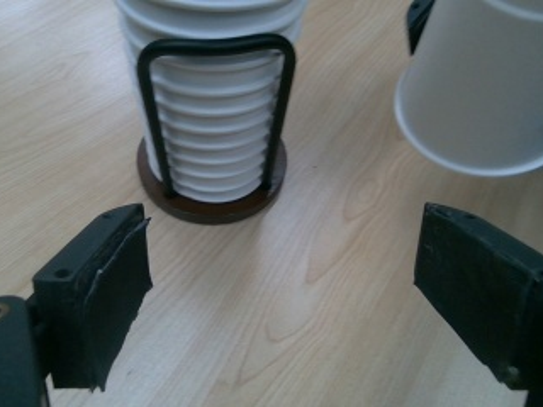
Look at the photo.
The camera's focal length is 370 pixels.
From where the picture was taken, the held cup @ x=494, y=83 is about 16.5 cm away.
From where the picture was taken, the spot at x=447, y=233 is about 8.9 cm away.
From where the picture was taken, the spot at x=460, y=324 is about 8.6 cm away.
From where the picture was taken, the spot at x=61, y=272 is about 6.4 cm away.
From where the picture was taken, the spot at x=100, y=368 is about 6.9 cm away.
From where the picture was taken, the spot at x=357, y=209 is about 26.5 cm away.
